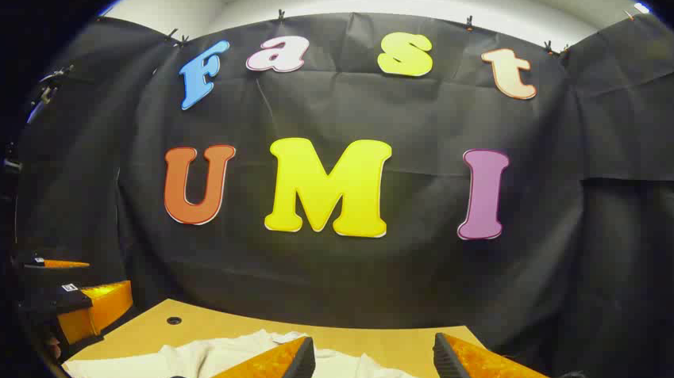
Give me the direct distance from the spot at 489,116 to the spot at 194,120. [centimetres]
The direct distance between the spot at 489,116 and the spot at 194,120 works out to 106.7 cm.
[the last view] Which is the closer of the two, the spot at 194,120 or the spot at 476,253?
Measured from the camera, the closer of the spot at 194,120 and the spot at 476,253 is the spot at 476,253.
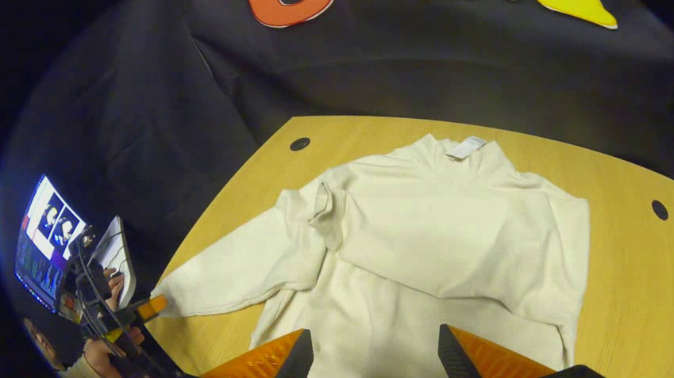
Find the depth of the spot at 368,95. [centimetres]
The estimated depth of the spot at 368,95 from the camera is 61.4 cm.
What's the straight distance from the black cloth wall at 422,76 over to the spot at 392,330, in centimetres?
The black cloth wall at 422,76 and the spot at 392,330 are 54.3 cm apart.
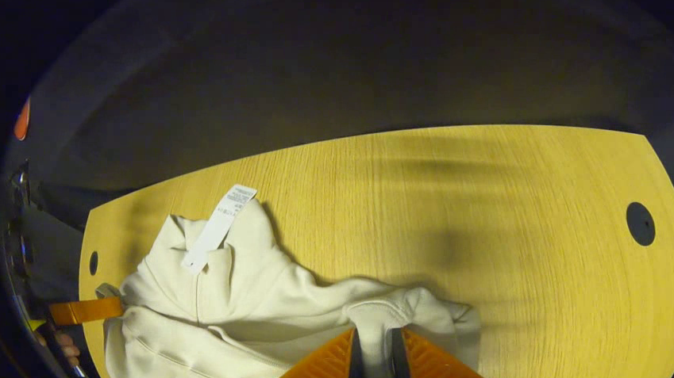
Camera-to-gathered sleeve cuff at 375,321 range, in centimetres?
Measured from the camera, the gathered sleeve cuff at 375,321 is 13.8 cm away.
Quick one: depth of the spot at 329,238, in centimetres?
From the viewpoint of this photo, the spot at 329,238 is 21.7 cm away.
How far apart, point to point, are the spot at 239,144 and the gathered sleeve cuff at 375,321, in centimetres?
Measured point to point, the spot at 239,144 and the gathered sleeve cuff at 375,321 are 26.2 cm apart.
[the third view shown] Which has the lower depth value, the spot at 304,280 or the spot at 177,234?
Of the spot at 304,280 and the spot at 177,234, nearest the camera position is the spot at 304,280.
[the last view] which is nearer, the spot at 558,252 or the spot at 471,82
In the depth comparison of the spot at 558,252 and the spot at 471,82, the closer one is the spot at 558,252.
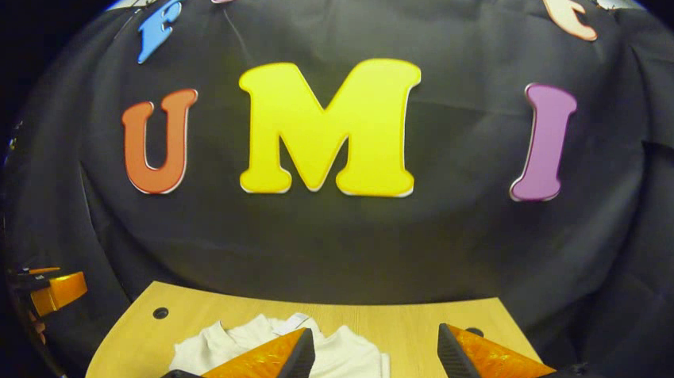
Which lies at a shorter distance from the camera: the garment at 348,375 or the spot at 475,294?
Between the garment at 348,375 and the spot at 475,294, the one that comes first in depth is the garment at 348,375.
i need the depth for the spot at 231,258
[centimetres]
The estimated depth of the spot at 231,258 from the camera is 59.6 cm.
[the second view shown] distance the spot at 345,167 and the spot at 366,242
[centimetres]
A straight line from the spot at 345,167 to the spot at 366,242 would be 19.0 cm long.
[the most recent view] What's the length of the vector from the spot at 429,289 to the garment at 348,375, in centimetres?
The segment joining the spot at 429,289 and the garment at 348,375 has a length of 31.8 cm.
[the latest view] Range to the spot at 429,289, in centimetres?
In camera coordinates, the spot at 429,289 has a depth of 56.3 cm.
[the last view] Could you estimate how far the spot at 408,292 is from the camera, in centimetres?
Looking through the camera, the spot at 408,292 is about 57.2 cm away.
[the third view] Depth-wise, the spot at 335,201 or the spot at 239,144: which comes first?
In the comparison between the spot at 335,201 and the spot at 239,144, the closer to the camera is the spot at 335,201.
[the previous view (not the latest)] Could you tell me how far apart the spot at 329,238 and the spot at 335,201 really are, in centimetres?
The actual distance between the spot at 329,238 and the spot at 335,201 is close to 4.0 cm.
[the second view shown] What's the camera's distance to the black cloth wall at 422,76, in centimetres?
The black cloth wall at 422,76 has a depth from the camera of 48.7 cm.
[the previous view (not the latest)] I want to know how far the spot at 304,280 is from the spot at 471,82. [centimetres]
The distance of the spot at 304,280 from the spot at 471,82 is about 24.3 cm.
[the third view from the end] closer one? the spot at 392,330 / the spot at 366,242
Of the spot at 392,330 and the spot at 366,242, the lower depth value goes to the spot at 392,330.
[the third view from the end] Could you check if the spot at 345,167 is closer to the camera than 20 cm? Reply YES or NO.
NO
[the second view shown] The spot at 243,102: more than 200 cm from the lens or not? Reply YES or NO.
NO
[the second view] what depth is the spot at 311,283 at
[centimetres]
Judging by eye, the spot at 311,283 is 33.0 cm from the camera.
